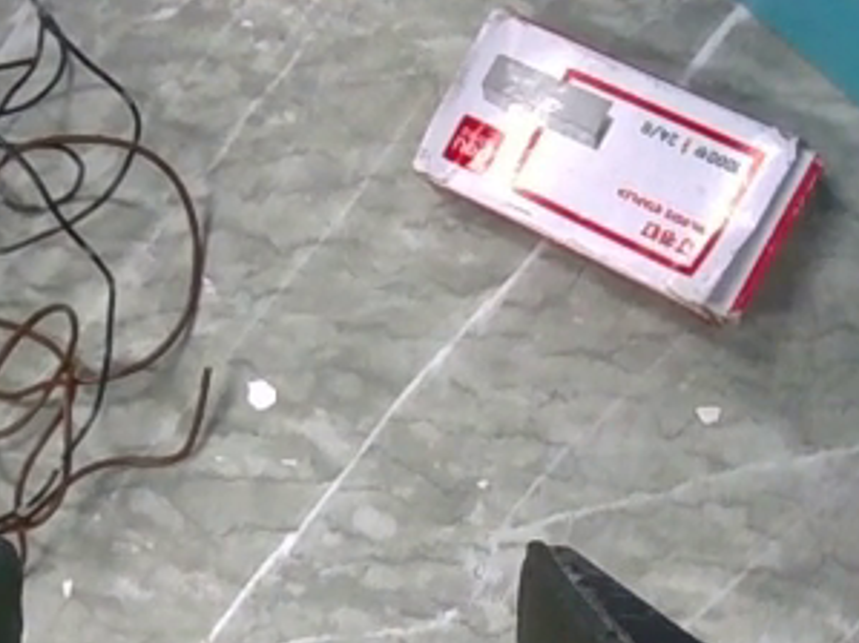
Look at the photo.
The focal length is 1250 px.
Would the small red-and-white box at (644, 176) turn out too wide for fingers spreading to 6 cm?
no

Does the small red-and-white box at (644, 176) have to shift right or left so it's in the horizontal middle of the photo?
left

